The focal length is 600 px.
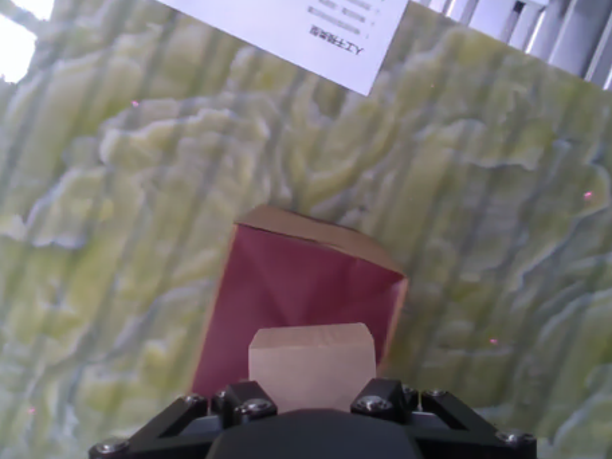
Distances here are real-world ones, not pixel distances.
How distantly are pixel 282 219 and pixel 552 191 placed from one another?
26.5 centimetres

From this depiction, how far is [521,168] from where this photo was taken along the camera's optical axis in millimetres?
536

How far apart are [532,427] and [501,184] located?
222mm

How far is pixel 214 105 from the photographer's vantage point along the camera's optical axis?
0.528 metres

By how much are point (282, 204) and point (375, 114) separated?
4.48 inches

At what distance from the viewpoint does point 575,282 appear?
541 millimetres

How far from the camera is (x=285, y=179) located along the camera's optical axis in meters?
0.532

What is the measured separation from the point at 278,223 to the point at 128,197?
0.205 m

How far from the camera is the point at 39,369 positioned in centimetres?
53.8

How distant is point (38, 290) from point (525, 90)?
46.0 centimetres

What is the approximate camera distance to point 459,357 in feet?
1.783

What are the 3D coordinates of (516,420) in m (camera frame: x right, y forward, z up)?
(0.190, 0.547, -0.173)

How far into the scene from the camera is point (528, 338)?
1.782 feet

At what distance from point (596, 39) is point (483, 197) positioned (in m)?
0.174

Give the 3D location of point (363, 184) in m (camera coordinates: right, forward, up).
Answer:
(0.051, 0.534, 0.040)

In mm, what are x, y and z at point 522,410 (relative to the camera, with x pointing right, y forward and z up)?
(196, 547, -163)

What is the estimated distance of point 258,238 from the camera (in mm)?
317

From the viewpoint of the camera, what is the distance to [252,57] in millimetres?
527
